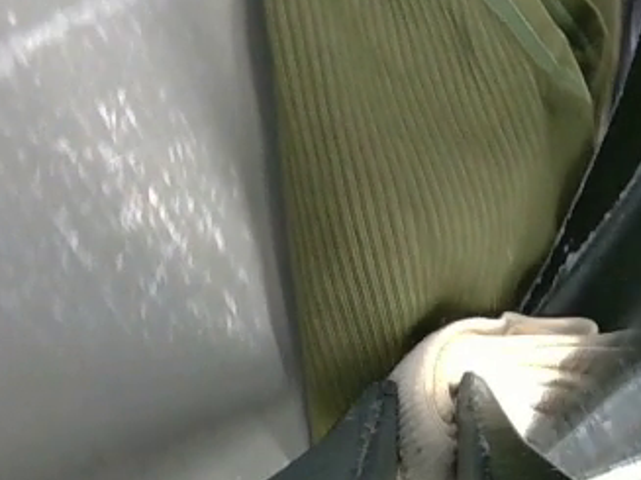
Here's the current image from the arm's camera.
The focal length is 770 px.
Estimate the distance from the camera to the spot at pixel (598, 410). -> About 5.3 inches
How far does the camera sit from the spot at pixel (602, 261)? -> About 5.7 inches
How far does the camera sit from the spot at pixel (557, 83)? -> About 6.6 inches
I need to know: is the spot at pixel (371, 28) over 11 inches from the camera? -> No
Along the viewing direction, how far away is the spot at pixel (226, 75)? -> About 5.4 inches
